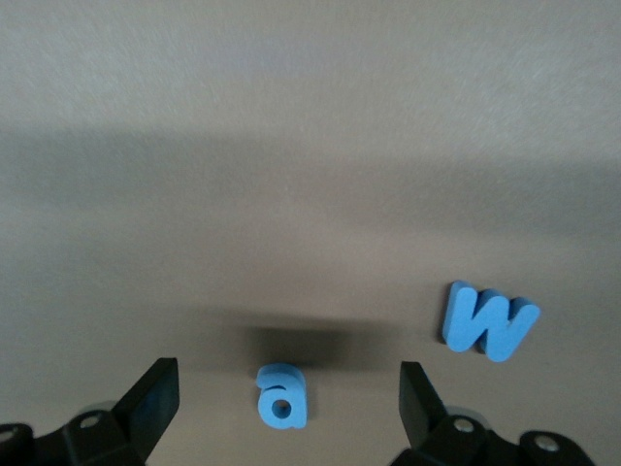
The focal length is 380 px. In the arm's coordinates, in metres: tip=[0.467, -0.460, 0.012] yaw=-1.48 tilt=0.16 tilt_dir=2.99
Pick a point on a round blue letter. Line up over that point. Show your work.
Round blue letter: pixel (282, 396)
Spot straight below the gripper: (294, 353)
Offset right in the image ≈ -0.006 m
Offset up in the image ≈ -0.021 m
Image right, in the arm's axes = (cos(yaw), sin(yaw)) = (cos(-1.48), sin(-1.48)) = (0.091, -0.996)
Image up, in the arm's axes = (-sin(yaw), cos(yaw)) = (0.996, 0.091)
Move = offset right × image right + offset up × image up = -0.006 × (0.091, -0.996) + (-0.021) × (0.996, 0.091) = (-0.021, 0.004) m
Target = tip + move = (0.467, -0.460) + (-0.021, 0.004) = (0.446, -0.456) m
Distance to move = √((-0.021)² + 0.004²) = 0.021 m
Lined up already (within 0.02 m)? 0.021 ≥ 0.02, so no
